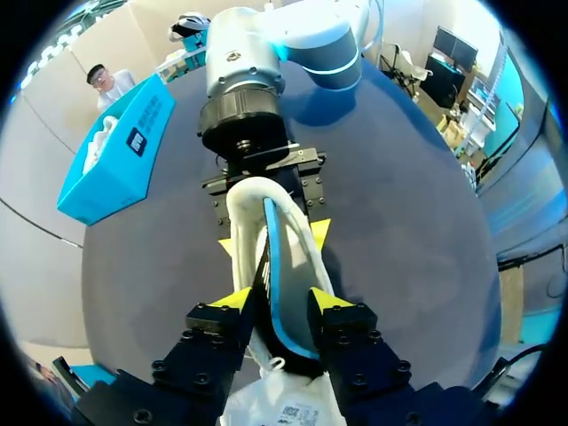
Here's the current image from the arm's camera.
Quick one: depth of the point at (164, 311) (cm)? 22.3cm
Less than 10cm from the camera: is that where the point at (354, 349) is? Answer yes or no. yes
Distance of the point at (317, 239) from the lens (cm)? 17.6cm
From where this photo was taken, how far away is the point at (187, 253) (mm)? 253mm
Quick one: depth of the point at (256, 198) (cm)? 13.3cm
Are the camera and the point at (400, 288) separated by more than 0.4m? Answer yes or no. no
